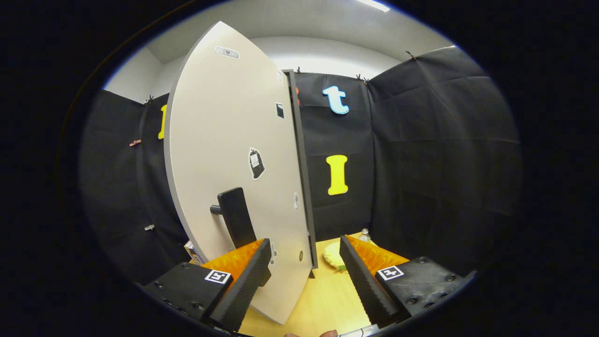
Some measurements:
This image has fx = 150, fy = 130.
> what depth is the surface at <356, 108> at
Depth: 101.0 centimetres.
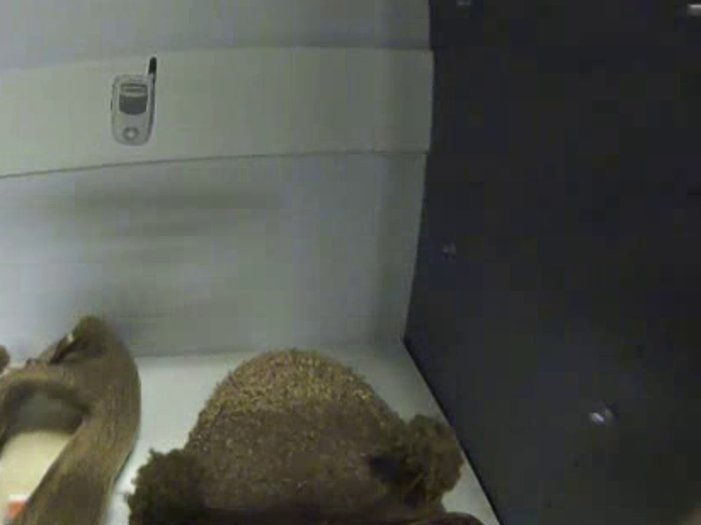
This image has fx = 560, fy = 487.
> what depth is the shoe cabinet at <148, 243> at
Depth: 33.7 centimetres.
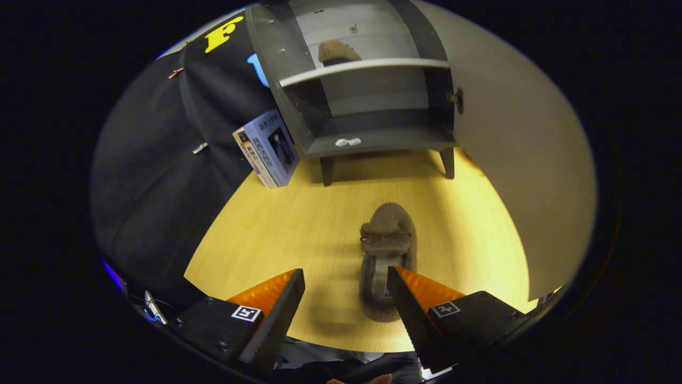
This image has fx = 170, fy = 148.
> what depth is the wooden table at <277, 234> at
Depth: 42.3 centimetres.
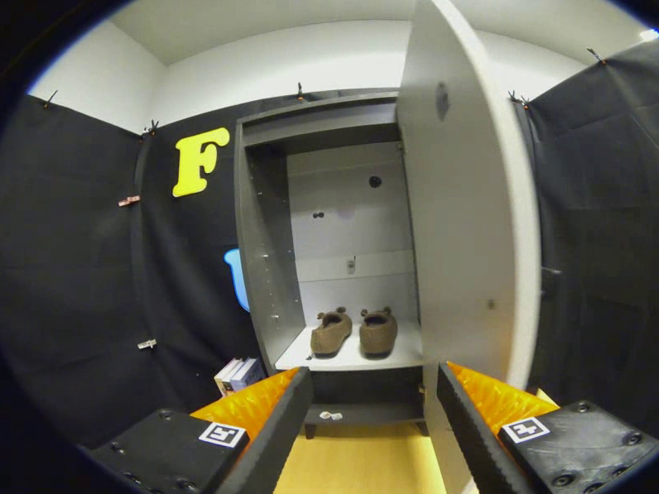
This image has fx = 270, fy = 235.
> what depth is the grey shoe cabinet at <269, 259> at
Depth: 64.3 centimetres.
